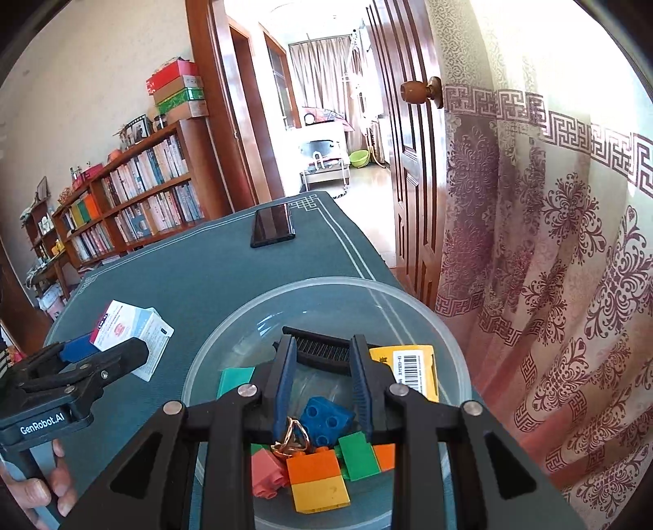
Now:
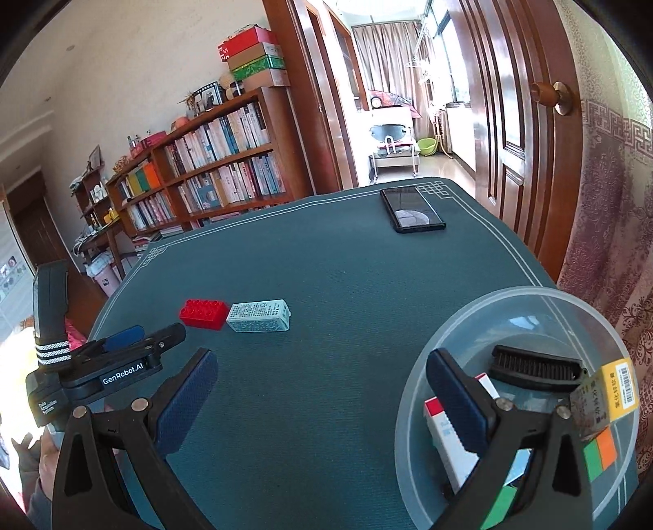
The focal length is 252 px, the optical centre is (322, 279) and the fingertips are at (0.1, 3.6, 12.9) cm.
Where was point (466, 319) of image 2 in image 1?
[252, 310]
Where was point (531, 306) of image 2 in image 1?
[331, 294]
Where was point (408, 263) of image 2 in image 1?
[250, 272]
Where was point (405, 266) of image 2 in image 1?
[247, 274]
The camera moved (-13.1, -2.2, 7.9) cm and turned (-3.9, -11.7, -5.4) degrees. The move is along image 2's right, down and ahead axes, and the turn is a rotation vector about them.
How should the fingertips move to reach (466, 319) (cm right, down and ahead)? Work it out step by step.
In image 1: (252, 310)
Lens distortion: too large to triangulate
Estimated depth ~ 17.0 cm
Right of the camera ~ 11.2 cm
Down from the camera ~ 3.2 cm
From the fingertips = (right, down, depth) - fingertips = (11.2, 3.2, 17.0) - (0.1, 3.6, 12.9) = (11.1, -0.4, 4.1) cm
Is that point where the fingertips would close? no
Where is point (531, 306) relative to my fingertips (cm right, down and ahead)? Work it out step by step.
In image 1: (331, 294)
Lens distortion: too large to triangulate
Estimated depth ~ 16.2 cm
Right of the camera ~ 18.3 cm
Down from the camera ~ 2.4 cm
From the fingertips = (right, down, depth) - fingertips = (18.3, 2.4, 16.2) - (0.1, 3.6, 12.9) = (18.2, -1.2, 3.3) cm
Is that point where the fingertips would close? no
